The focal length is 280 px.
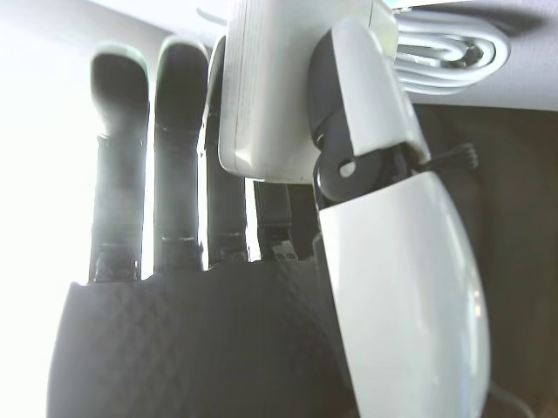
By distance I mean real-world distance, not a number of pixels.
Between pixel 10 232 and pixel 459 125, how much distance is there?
741 mm

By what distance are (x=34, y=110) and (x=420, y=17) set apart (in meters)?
0.38

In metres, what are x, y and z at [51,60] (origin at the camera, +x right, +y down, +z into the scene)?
(-0.248, -0.169, 0.284)

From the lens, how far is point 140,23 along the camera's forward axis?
12.72 inches

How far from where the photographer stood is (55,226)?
30.4 cm

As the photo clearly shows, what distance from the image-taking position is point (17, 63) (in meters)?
0.27

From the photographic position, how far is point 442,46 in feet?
0.66

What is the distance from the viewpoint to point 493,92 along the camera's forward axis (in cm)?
39.3

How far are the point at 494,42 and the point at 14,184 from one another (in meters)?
0.46

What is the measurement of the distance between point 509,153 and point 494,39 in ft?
1.48

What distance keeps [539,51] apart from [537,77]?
8.8 centimetres

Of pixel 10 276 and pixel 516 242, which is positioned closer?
pixel 10 276

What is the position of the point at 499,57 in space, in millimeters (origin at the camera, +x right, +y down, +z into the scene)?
(167, -123, 203)

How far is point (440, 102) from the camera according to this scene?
0.54 meters

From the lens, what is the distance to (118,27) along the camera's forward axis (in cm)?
31.2

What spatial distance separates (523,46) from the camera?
0.23 metres

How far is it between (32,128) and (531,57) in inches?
20.10

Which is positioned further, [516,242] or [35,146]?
[516,242]

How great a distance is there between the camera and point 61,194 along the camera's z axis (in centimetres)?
30.5

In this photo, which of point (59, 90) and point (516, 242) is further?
point (516, 242)

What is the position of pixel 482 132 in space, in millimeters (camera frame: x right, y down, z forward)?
(406, -171, 543)
